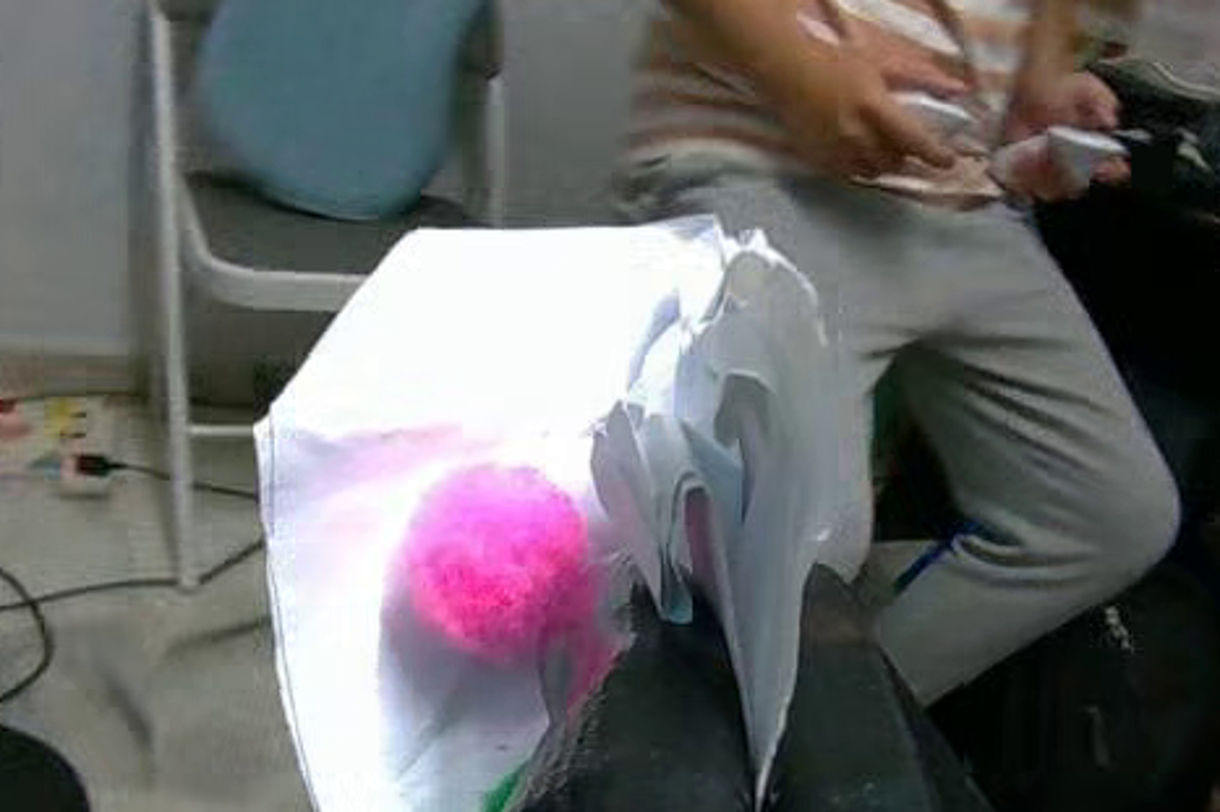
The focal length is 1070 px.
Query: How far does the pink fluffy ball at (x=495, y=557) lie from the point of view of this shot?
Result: 4.6 in.
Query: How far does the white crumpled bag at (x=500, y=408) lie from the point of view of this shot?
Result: 4.8 in.
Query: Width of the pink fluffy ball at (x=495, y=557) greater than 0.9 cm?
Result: Yes.
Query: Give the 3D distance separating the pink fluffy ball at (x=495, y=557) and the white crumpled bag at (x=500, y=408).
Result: 0.7 in.
